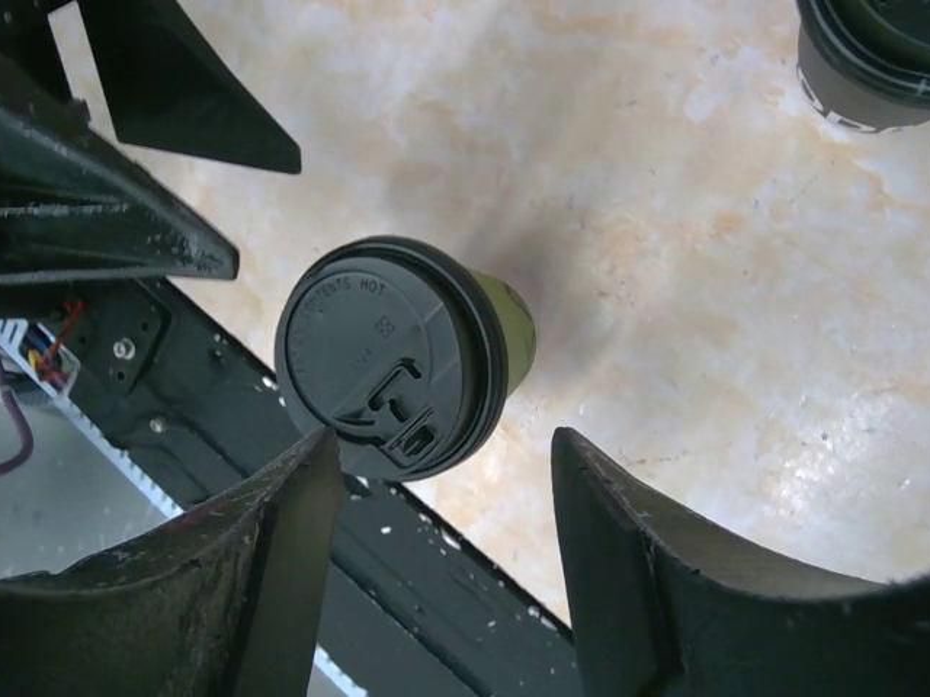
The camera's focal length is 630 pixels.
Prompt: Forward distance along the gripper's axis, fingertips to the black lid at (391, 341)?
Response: 6.0 cm

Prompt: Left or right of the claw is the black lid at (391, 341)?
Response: left

